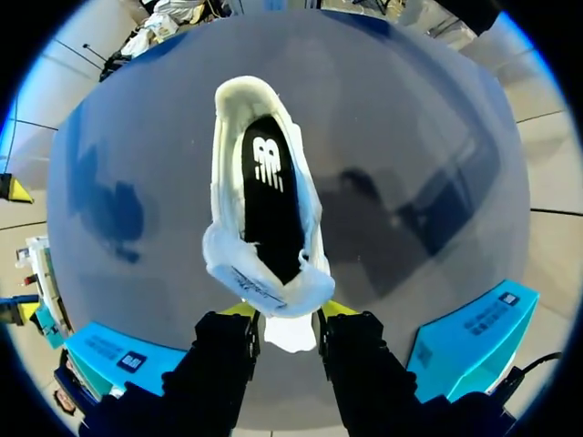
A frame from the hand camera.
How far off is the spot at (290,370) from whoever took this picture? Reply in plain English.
Looking through the camera, the spot at (290,370) is about 0.253 m away.

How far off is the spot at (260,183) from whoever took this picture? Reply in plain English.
Looking through the camera, the spot at (260,183) is about 0.183 m away.

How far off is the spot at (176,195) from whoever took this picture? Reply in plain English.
Looking through the camera, the spot at (176,195) is about 0.232 m away.

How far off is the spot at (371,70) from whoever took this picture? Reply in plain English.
Looking through the camera, the spot at (371,70) is about 0.215 m away.

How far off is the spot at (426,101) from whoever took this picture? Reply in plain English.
Looking through the camera, the spot at (426,101) is about 0.218 m away.

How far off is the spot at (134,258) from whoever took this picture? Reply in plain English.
Looking through the camera, the spot at (134,258) is about 0.240 m away.

